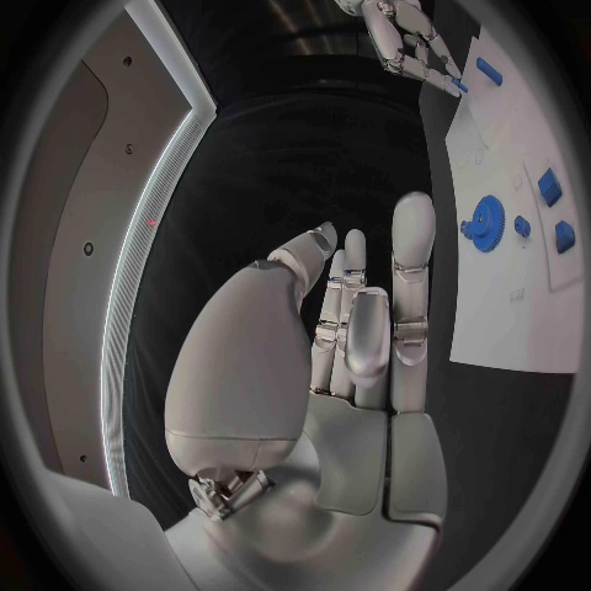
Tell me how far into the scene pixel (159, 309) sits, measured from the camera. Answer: 90.9 centimeters
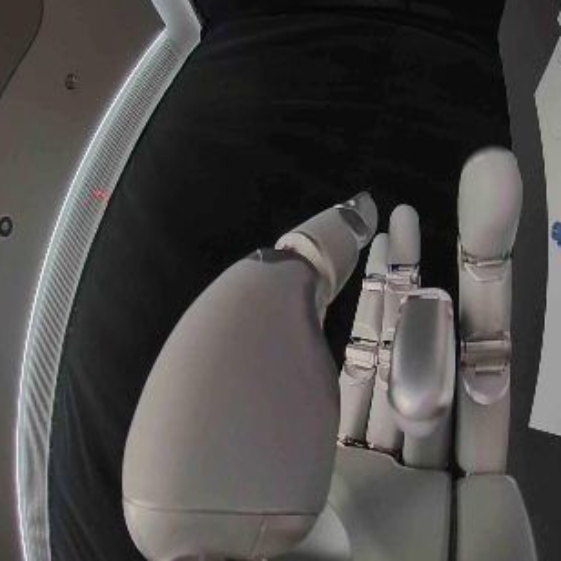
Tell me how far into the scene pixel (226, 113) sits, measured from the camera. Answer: 92.3 centimeters
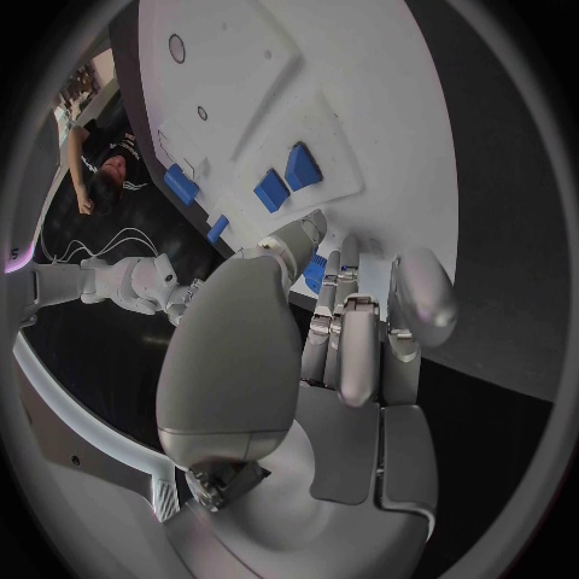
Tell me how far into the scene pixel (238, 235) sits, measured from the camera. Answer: 27.1 centimeters
